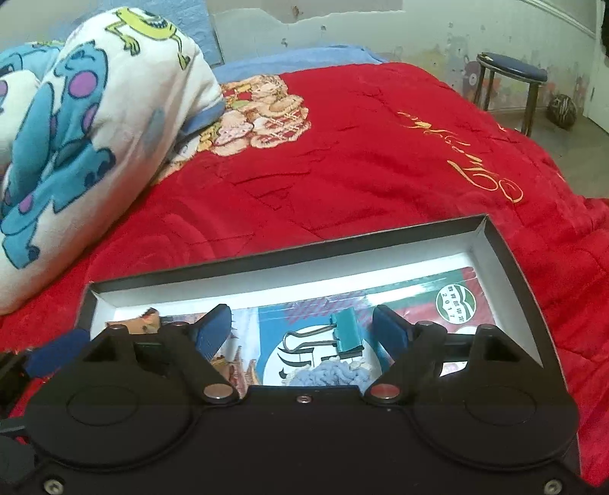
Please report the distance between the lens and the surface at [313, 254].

around 18.6 centimetres

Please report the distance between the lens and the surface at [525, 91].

around 113.7 centimetres

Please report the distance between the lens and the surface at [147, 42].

around 25.2 centimetres

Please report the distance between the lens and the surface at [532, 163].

around 26.5 centimetres

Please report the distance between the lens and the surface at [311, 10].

around 75.7 centimetres

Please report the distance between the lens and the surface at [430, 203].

around 23.1 centimetres

